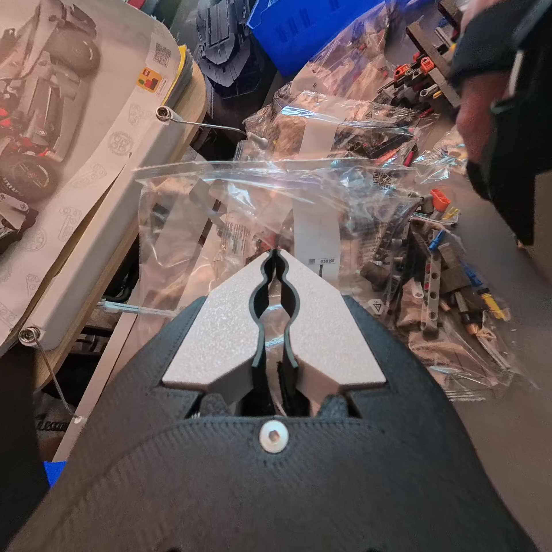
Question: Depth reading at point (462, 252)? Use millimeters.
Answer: 191

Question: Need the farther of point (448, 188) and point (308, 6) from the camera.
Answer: point (308, 6)

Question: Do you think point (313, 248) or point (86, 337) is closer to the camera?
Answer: point (313, 248)

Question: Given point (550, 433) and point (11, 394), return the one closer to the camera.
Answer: point (550, 433)

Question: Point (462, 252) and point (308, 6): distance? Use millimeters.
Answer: 434

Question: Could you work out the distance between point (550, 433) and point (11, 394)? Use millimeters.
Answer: 358

